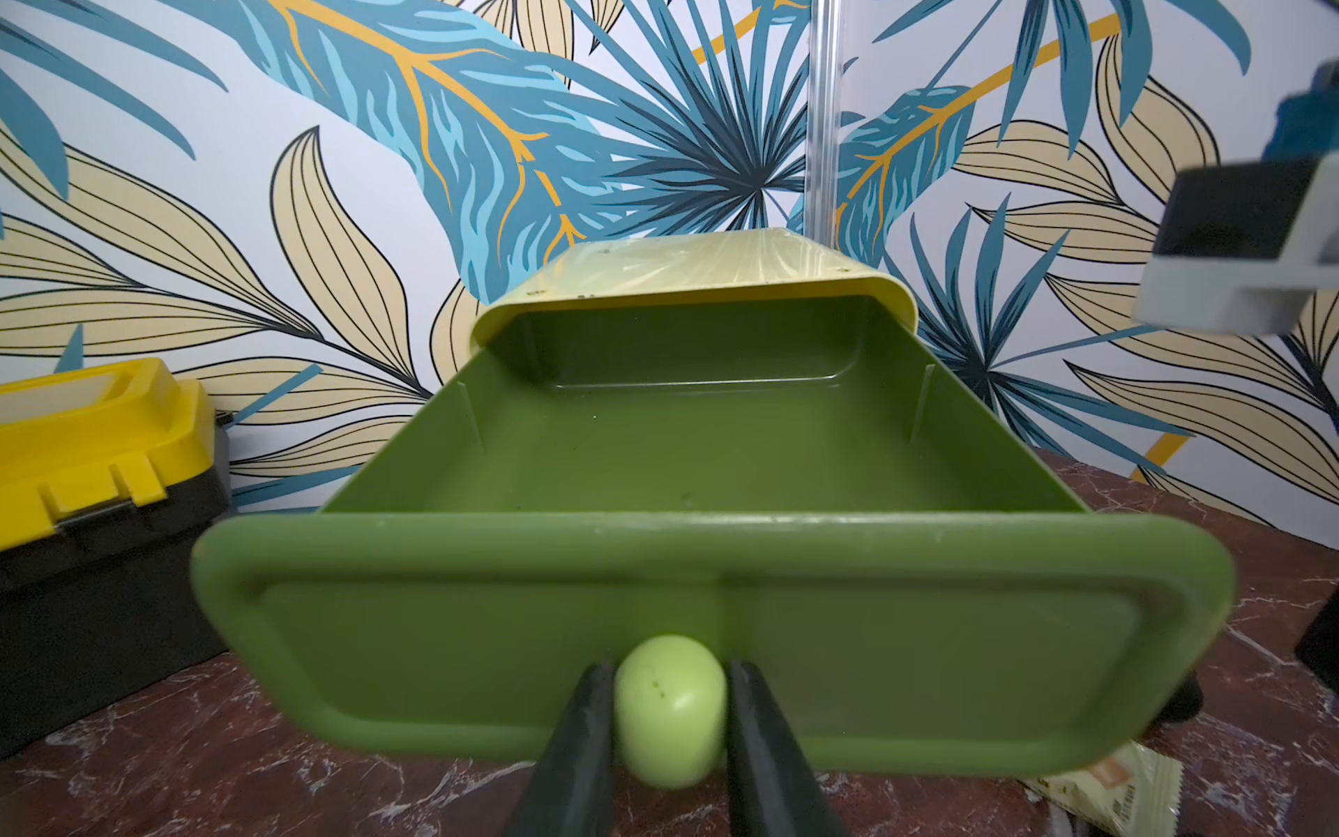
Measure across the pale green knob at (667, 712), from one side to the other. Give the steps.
Real size ≈ 2.0 cm
Edge pixels: (614, 712), (727, 712)
Apparent size = 727 - 614 = 113 px
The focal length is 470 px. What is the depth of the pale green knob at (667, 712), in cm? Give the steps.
Distance = focal length * real size / apparent size = 470 * 2.0 / 113 = 8.3 cm
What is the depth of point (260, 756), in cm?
27.3
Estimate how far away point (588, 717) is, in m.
0.076
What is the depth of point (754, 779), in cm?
6.5
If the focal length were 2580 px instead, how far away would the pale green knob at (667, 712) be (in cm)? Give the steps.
Distance = focal length * real size / apparent size = 2580 * 2.0 / 113 = 45.7 cm
